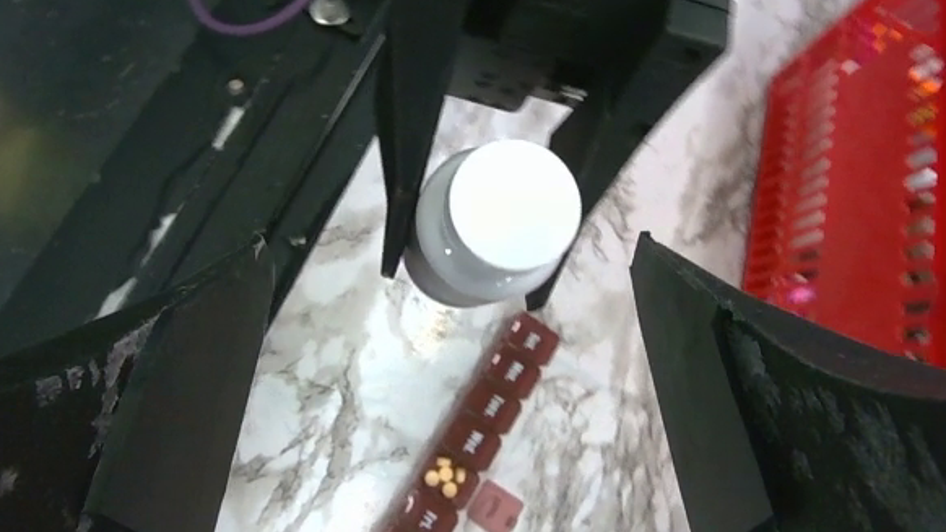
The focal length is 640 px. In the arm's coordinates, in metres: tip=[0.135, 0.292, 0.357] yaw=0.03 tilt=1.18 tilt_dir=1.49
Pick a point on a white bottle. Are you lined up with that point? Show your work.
White bottle: at (498, 210)
Spot straight below the gripper: (339, 336)
Gap right in the image ≈ 0.020 m
Gap up in the image ≈ 0.018 m
Image right, in the arm's axes = (cos(yaw), sin(yaw)) = (cos(0.03), sin(0.03)) = (1.000, 0.030)
Image up, in the arm's axes = (-sin(yaw), cos(yaw)) = (-0.030, 1.000)
Move = gap right * image right + gap up * image up = 0.020 * (1.000, 0.030) + 0.018 * (-0.030, 1.000) = (0.019, 0.019) m
New position = tip + move = (0.135, 0.292) + (0.019, 0.019) = (0.154, 0.311) m
Length of the move = sqrt(0.019^2 + 0.019^2) = 0.027 m
Lined up (within 0.02 m)? 0.027 >= 0.02, so no
